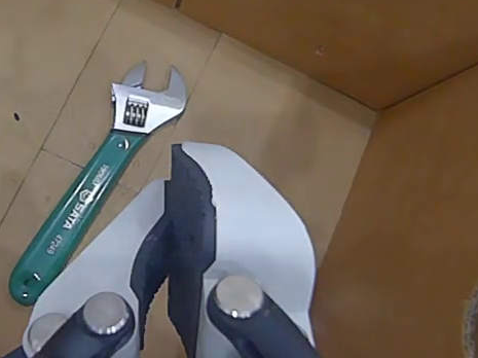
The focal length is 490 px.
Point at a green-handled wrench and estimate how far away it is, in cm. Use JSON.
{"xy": [139, 109], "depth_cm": 28.0}
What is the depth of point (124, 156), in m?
0.28
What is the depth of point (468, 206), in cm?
19.0
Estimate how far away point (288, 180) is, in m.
0.29
